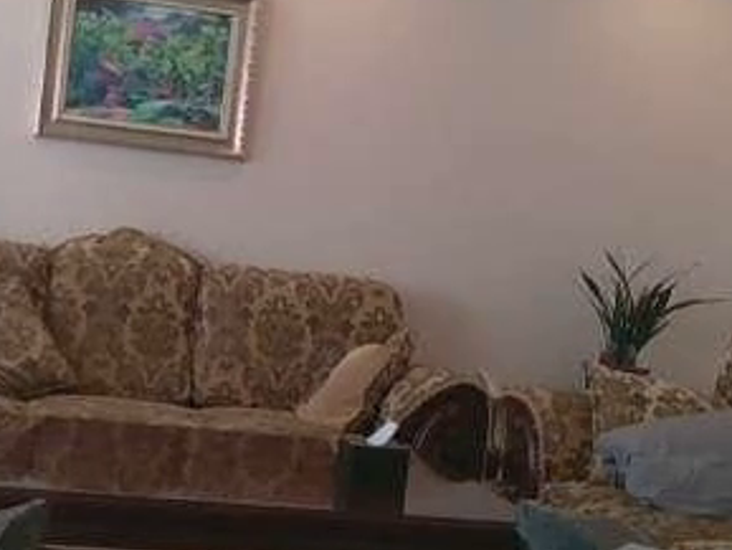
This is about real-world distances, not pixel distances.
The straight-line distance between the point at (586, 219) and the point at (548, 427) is 158 cm.
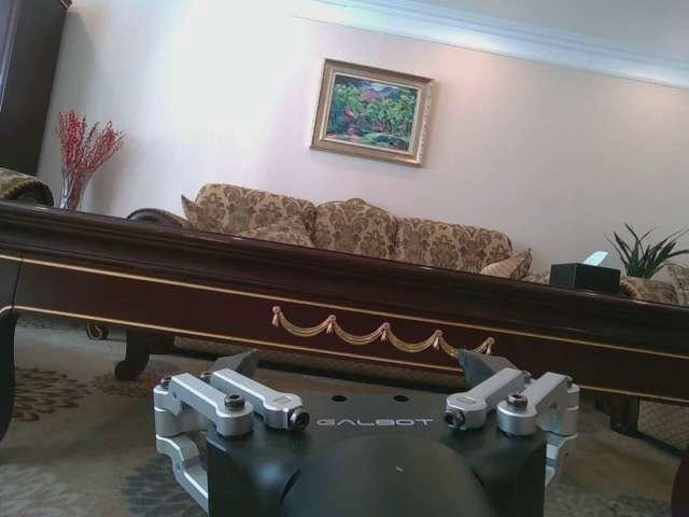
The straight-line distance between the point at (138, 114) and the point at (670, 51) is 387 cm.
